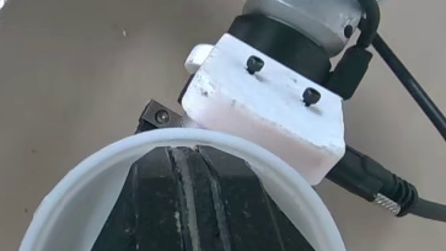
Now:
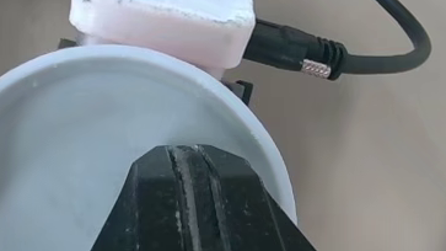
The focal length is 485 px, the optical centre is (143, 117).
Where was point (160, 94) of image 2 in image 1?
hidden
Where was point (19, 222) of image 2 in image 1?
out of view
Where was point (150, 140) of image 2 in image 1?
hidden
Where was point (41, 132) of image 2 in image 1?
hidden
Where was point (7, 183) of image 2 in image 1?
out of view
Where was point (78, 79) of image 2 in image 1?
hidden
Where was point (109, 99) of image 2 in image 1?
hidden
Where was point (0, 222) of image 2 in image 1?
out of view
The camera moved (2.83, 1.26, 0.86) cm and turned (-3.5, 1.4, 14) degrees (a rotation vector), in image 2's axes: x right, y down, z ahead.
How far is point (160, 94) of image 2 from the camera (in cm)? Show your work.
Match in image 1: hidden, so can't triangulate
Depth by eye ≈ 10.2 cm
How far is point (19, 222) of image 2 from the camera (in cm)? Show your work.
Match in image 1: out of view, so can't triangulate
Depth by eye ≈ 9.8 cm
